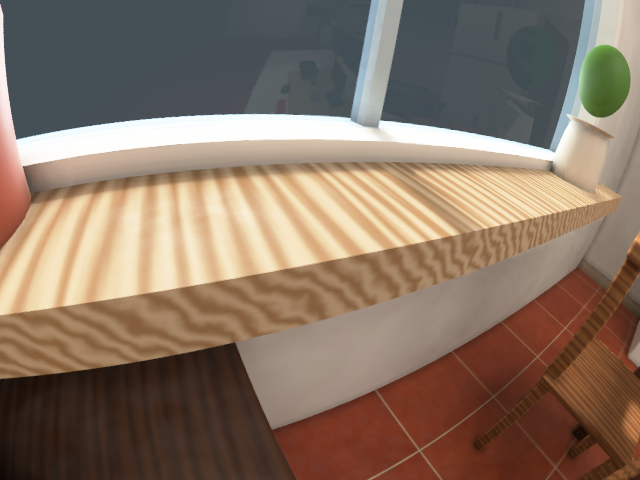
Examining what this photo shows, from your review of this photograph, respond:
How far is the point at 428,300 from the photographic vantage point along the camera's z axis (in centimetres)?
87.9

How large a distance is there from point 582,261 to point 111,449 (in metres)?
3.221

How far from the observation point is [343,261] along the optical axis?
0.712 ft

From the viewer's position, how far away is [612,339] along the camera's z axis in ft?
4.697

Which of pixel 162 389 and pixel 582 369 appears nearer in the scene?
pixel 162 389

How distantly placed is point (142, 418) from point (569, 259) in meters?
2.523

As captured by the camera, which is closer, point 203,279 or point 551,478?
point 203,279

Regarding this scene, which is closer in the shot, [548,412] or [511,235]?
[511,235]

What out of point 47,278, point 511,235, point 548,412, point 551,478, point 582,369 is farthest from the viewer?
point 548,412

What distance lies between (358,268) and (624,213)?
2949 millimetres

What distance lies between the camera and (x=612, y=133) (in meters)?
1.109

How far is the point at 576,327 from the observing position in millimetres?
1520

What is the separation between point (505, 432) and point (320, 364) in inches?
34.59

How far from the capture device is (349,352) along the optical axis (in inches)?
32.58

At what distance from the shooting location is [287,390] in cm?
79.8

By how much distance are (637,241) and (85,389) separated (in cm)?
98.8

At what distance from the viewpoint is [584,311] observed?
1668mm

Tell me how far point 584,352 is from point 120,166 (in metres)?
1.264

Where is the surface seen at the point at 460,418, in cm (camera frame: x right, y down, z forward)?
(54.9, 69.7, 101.4)

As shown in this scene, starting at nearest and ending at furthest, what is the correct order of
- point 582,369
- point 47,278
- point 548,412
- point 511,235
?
point 47,278
point 511,235
point 582,369
point 548,412

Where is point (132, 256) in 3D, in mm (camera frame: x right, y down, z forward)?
(-122, 11, 180)

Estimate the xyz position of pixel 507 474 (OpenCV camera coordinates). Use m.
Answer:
(0.691, 0.864, 0.791)

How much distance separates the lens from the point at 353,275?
0.231 metres
